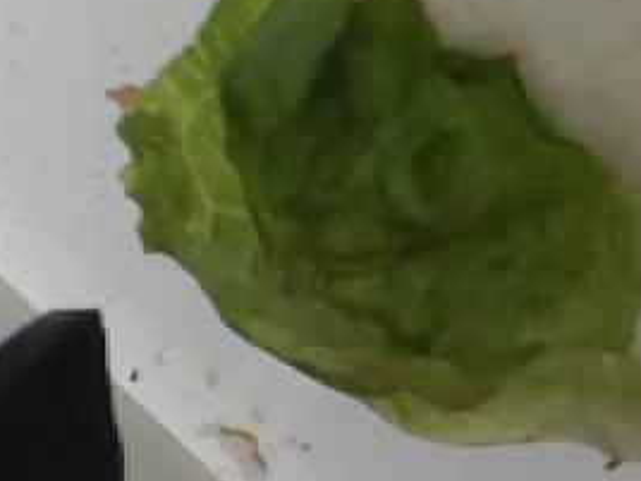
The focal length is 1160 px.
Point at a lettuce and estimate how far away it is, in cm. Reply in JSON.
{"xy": [379, 211], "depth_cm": 16.0}
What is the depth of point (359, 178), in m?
0.16
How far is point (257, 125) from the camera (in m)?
0.16
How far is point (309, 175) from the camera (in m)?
0.16
